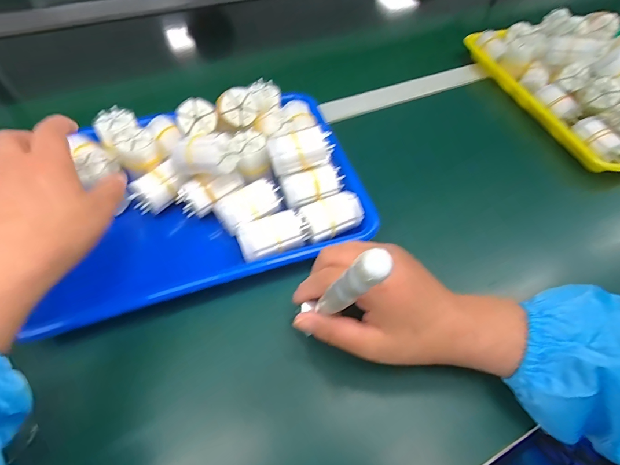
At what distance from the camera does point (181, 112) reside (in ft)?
1.18

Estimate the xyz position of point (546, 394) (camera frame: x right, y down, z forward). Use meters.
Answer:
(0.165, 0.112, 0.237)

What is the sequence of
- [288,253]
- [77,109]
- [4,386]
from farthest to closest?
[77,109] → [288,253] → [4,386]

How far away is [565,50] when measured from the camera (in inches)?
18.17

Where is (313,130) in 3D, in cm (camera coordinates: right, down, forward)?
(0.4, -10.5, 35.4)

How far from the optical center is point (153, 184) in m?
0.36

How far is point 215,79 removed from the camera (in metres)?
1.81

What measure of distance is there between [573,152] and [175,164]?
0.49m

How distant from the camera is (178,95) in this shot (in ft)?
5.62

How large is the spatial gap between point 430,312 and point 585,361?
103 mm

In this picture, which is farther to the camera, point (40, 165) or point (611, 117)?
point (611, 117)

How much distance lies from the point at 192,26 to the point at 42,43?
57.4 centimetres

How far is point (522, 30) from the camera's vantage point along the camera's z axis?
20.76 inches

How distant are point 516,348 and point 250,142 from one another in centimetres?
29.8

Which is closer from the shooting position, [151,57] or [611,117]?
[611,117]

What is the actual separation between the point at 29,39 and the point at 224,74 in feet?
2.66

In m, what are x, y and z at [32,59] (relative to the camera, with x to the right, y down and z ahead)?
(-0.951, -0.597, 1.242)

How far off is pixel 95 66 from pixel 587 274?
1.92 meters

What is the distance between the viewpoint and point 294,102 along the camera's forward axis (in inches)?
17.13

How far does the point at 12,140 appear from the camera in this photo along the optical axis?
0.893 ft

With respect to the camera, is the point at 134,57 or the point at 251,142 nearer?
the point at 251,142

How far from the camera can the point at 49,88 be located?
1.30 metres

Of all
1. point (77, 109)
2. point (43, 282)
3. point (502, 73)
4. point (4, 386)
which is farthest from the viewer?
point (77, 109)
